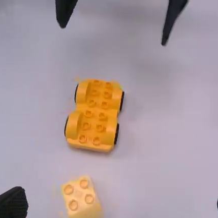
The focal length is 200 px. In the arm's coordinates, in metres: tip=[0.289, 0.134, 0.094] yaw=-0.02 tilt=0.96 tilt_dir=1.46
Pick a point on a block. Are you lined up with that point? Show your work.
Block: pixel (82, 203)
Spot straight below the gripper: (106, 216)
Error right in the picture ≈ -0.026 m
Error up in the picture ≈ 0.009 m
Picture right, in the arm's axes = (cos(yaw), sin(yaw)) = (cos(-0.02), sin(-0.02)) = (1.000, -0.020)
Picture up, in the arm's axes = (-sin(yaw), cos(yaw)) = (0.020, 1.000)
Move = error right × picture right + error up × picture up = -0.026 × (1.000, -0.020) + 0.009 × (0.020, 1.000) = (-0.026, 0.010) m
Target = tip + move = (0.289, 0.134) + (-0.026, 0.010) = (0.263, 0.144) m
Distance to move = √((-0.026)² + 0.010²) = 0.028 m
Lined up (within 0.02 m)? 0.028 ≥ 0.02, so no
